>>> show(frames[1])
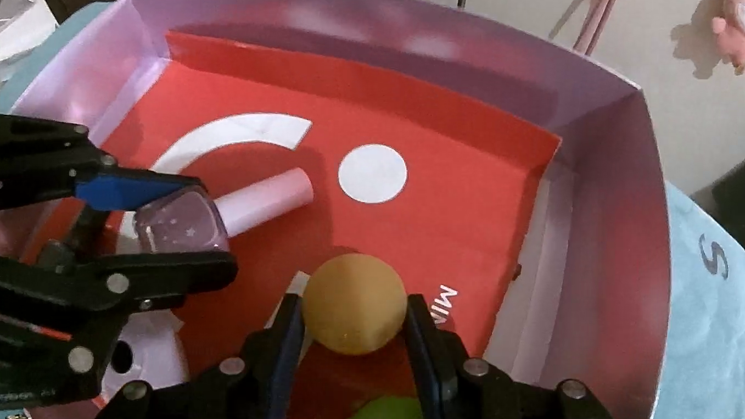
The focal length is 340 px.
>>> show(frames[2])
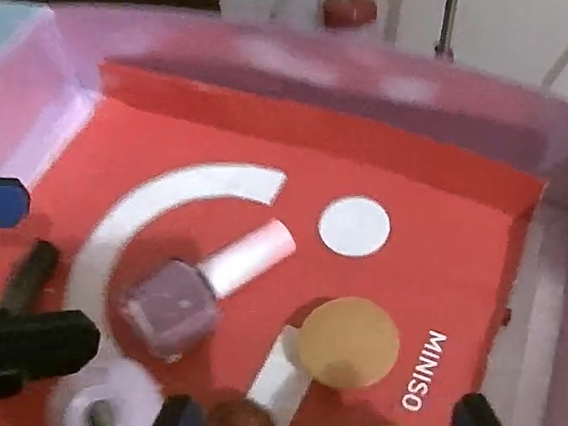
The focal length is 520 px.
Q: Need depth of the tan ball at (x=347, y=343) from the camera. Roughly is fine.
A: Estimated at 193 mm.
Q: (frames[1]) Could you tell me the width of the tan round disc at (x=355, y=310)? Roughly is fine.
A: Something like 37 mm.
